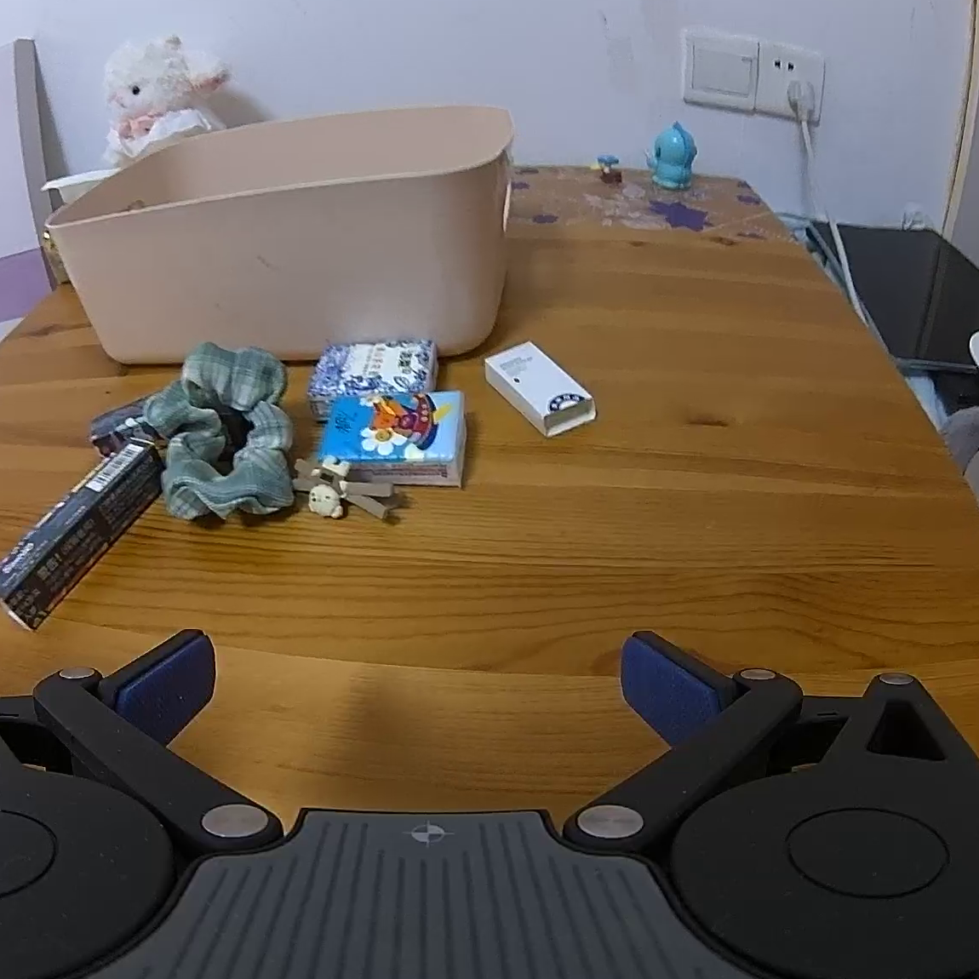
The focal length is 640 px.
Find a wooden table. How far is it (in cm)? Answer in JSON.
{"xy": [687, 505], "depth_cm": 27.4}
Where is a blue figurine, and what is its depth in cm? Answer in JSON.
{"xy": [674, 156], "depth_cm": 55.8}
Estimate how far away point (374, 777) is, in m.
0.200
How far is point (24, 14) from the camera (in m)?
0.523
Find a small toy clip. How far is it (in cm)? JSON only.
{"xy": [338, 492], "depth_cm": 28.3}
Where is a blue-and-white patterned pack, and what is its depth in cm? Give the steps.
Position in the image: (376, 369)
Endpoints: (308, 387), (436, 354)
Span in pixels = sqrt((436 - 308)**2 + (387 - 354)**2) = 132 px
Physical span ~ 7.1 cm
Depth = focal length * physical span / span in pixels = 640 * 7.1 / 132 = 34.4 cm
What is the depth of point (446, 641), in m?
0.237
